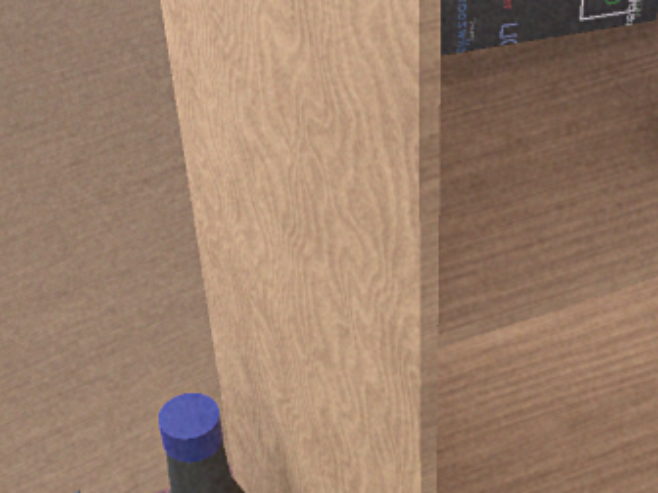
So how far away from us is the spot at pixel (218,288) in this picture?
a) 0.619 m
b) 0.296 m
a)
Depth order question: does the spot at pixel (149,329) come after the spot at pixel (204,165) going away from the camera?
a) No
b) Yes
b)
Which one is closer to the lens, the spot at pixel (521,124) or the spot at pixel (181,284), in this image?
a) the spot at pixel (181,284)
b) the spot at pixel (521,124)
b)
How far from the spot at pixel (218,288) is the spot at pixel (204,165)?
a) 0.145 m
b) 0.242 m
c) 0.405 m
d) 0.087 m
d)
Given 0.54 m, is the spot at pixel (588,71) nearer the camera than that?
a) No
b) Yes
b)
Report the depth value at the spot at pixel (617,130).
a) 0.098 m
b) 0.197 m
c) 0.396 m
c)
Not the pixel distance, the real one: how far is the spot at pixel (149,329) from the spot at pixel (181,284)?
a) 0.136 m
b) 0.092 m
a)
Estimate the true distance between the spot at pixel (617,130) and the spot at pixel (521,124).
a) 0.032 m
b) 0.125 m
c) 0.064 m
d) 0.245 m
a)
